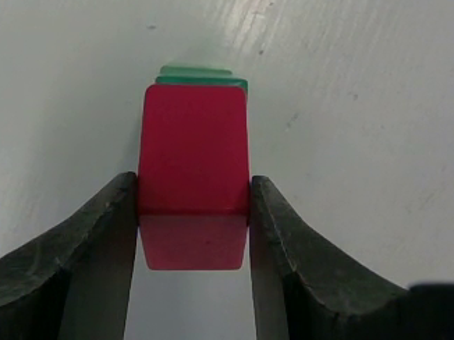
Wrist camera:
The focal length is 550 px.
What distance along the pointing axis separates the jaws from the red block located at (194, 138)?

1.0 cm ahead.

